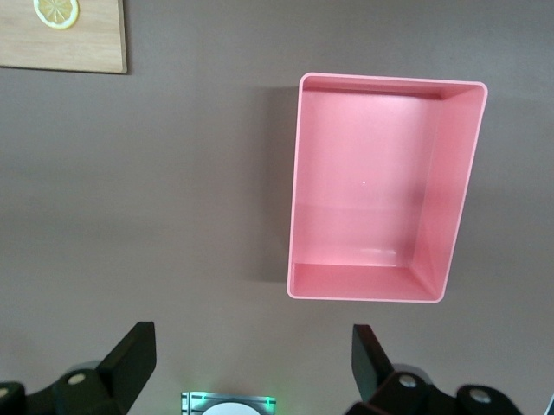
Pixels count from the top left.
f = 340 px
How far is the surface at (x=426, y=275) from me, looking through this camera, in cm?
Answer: It's about 55.4 cm away.
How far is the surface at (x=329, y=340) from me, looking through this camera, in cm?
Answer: It's about 64.9 cm away.
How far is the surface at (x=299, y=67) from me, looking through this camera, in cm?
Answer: It's about 50.5 cm away.
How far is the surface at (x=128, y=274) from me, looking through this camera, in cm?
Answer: It's about 60.5 cm away.
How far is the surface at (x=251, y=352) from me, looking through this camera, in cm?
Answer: It's about 65.6 cm away.
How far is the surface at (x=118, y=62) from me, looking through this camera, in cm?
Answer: It's about 49.1 cm away.
